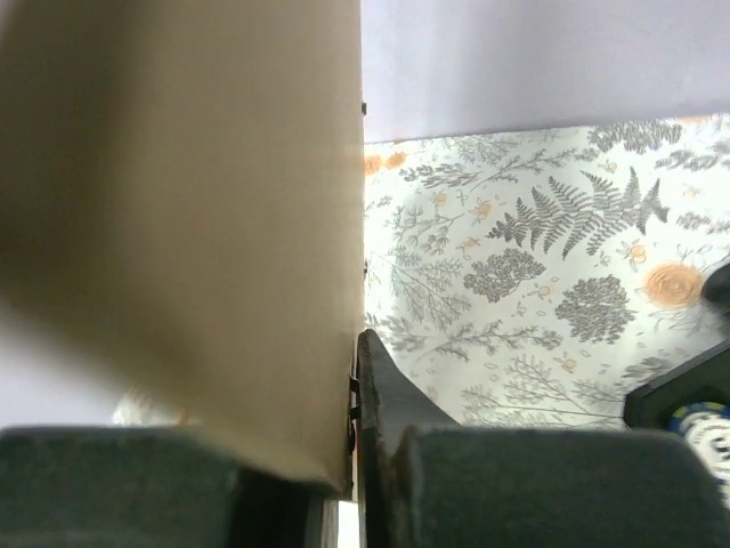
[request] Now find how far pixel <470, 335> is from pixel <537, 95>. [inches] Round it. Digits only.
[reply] 10
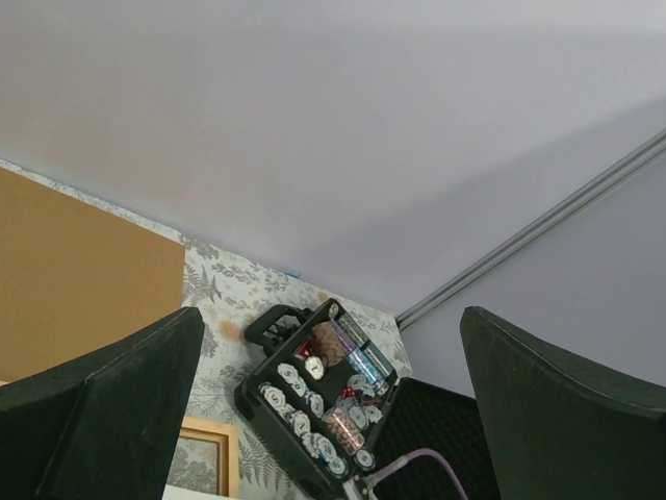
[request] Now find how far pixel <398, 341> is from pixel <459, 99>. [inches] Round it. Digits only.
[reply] 24
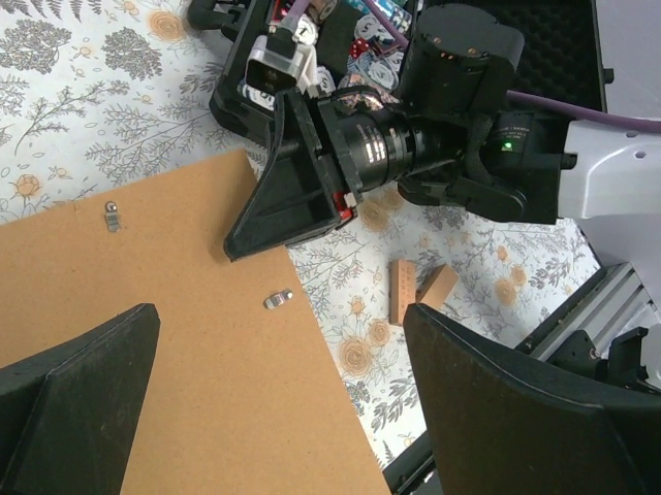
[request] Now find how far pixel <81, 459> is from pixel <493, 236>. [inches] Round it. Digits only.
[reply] 24
